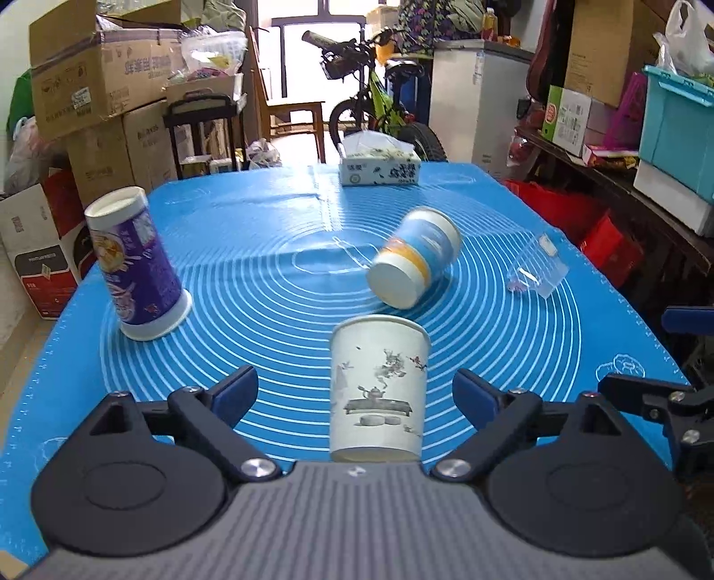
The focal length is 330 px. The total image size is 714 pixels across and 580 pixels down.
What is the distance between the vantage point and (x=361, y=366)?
0.179 metres

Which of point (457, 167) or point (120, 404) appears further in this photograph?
point (457, 167)

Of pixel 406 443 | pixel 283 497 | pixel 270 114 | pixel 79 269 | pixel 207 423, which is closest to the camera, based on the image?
pixel 283 497

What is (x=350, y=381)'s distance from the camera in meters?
0.177

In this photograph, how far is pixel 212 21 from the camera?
1161 millimetres

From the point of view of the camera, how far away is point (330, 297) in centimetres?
31.6

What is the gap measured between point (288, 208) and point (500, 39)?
1.500 m

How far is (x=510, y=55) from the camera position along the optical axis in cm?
106.7

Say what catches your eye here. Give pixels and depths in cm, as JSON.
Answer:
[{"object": "ink painting", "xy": [379, 384], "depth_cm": 17.1}, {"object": "blue mat", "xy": [268, 250], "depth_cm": 38.0}, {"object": "tissue box", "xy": [379, 167], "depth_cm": 52.3}, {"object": "purple cup", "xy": [134, 268], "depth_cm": 22.8}]

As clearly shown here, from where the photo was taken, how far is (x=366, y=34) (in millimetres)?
2372

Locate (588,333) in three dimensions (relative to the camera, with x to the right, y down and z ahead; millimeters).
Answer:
(233, 43, 276)

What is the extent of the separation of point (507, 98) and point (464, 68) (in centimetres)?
27.4

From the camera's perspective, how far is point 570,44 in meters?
0.752

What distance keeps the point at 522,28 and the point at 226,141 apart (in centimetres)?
188.9

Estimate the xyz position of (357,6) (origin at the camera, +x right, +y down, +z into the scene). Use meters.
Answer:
(-0.012, -2.562, 2.180)

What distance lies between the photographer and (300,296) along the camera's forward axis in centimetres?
31.6

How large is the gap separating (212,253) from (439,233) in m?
0.263

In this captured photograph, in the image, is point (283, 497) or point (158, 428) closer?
point (283, 497)
